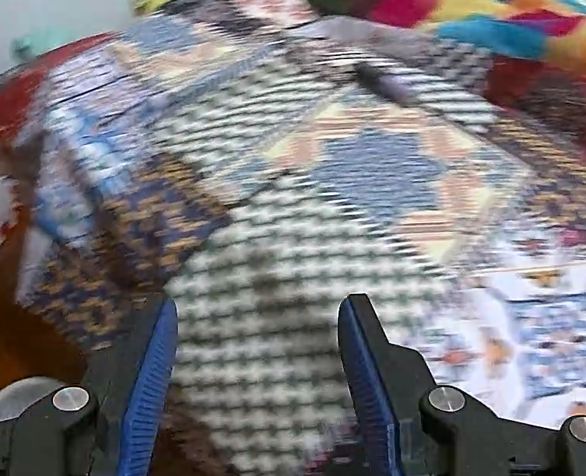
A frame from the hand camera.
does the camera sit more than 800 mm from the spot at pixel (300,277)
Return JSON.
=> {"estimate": false}
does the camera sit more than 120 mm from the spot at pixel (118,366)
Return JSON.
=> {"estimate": false}
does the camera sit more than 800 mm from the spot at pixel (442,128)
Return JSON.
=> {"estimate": false}
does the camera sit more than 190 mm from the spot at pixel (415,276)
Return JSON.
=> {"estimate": true}
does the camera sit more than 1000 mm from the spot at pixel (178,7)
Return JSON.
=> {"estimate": false}
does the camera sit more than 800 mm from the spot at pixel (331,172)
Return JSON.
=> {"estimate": false}
